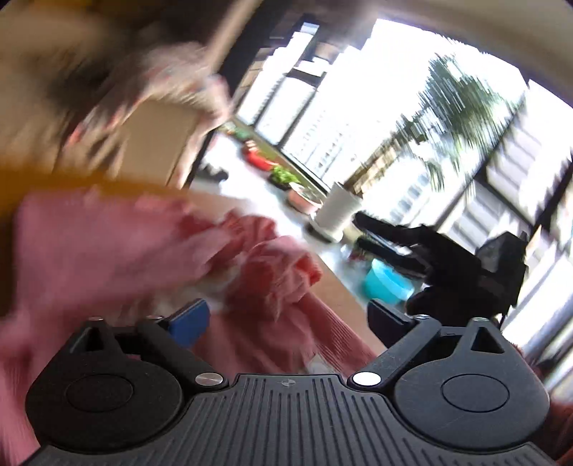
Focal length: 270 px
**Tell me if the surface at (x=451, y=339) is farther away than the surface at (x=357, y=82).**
nope

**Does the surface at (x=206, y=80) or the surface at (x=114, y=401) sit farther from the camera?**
the surface at (x=206, y=80)

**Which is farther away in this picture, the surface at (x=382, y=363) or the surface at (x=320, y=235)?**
the surface at (x=320, y=235)

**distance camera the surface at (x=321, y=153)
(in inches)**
108.4 in

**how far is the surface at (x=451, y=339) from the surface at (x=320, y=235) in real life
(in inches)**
81.5 in

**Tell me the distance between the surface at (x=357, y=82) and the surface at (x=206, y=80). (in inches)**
87.0 in

